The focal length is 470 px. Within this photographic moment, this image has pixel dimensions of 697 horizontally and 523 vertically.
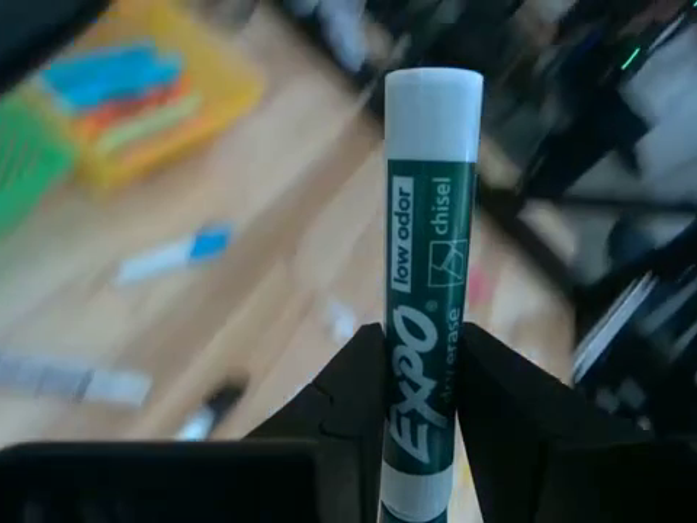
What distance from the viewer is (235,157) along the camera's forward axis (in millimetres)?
424

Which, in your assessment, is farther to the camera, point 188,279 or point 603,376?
point 603,376

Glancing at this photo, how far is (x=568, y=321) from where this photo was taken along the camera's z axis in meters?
0.63

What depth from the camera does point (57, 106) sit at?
27.6 cm

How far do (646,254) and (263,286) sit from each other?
1.627 ft

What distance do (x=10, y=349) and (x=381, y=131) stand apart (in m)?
0.45

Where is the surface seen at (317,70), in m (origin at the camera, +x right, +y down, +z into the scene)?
(-0.037, -0.233, 0.577)

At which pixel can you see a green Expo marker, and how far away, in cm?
[421,362], 8.9 cm

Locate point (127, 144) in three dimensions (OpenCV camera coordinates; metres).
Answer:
(-0.156, -0.083, 0.342)

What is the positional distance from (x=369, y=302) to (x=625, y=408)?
0.53 m

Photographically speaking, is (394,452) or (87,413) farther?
(87,413)

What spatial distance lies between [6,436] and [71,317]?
6.9cm

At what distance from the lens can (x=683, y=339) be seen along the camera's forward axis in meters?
0.65

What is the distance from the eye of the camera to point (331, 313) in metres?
0.39

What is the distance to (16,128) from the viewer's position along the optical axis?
26.2 centimetres

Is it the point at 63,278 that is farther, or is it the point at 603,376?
the point at 603,376

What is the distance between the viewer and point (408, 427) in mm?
92

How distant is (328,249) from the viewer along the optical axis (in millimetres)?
432
